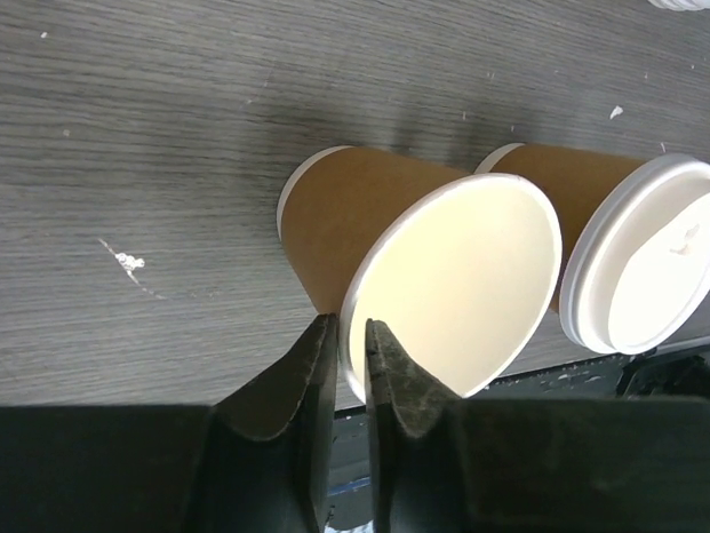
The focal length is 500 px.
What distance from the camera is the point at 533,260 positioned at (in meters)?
0.173

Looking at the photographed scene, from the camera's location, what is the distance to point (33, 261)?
0.178 metres

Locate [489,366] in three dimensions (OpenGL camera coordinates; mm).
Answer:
(51, -37, -185)

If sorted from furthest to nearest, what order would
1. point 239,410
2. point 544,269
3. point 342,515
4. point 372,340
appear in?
point 342,515 → point 544,269 → point 372,340 → point 239,410

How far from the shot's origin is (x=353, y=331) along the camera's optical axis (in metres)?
0.138

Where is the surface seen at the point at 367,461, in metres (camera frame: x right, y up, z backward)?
(0.008, -0.128, -0.324)

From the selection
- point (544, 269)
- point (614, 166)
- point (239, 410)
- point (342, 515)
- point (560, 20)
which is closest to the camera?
point (239, 410)

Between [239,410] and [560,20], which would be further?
[560,20]

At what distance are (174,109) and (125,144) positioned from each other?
0.071 feet

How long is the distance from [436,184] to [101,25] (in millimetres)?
119

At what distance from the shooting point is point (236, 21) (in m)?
0.176

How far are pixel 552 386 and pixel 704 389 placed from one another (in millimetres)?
192

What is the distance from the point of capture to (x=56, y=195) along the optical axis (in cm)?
17.3

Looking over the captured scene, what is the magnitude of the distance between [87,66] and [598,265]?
0.633 feet

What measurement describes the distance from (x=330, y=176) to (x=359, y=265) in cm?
5.9

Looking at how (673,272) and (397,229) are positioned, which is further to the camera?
(673,272)

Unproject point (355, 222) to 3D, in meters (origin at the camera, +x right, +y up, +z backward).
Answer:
(0.000, 0.013, -0.152)

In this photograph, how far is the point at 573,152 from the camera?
0.229 m

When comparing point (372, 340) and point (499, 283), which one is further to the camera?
point (499, 283)

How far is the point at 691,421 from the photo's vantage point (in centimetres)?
3.4

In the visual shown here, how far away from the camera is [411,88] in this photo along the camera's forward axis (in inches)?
8.71

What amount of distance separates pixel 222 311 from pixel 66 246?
6.9 centimetres

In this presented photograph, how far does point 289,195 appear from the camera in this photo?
20.7 centimetres
